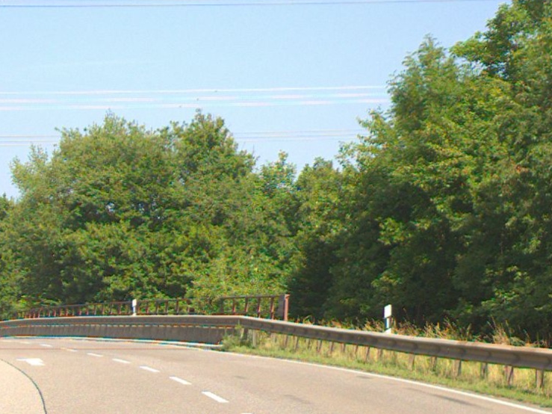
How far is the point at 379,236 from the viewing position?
66.3m

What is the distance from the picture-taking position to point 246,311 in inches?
2629

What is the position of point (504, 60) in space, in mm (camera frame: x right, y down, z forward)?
(6297, -4004, 70985)

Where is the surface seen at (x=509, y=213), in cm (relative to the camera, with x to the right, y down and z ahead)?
(555, 15, 6122)

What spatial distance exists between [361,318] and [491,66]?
23.4ft

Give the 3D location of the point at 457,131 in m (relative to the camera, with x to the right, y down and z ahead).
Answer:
(4.26, -1.76, 60.34)

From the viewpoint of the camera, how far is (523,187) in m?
52.0

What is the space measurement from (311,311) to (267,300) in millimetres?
6815

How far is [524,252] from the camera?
5537 cm

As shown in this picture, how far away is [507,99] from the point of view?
61.9 meters

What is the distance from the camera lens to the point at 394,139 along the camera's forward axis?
62.2 m

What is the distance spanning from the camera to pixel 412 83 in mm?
63223

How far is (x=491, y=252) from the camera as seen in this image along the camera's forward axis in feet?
184

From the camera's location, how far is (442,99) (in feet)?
207
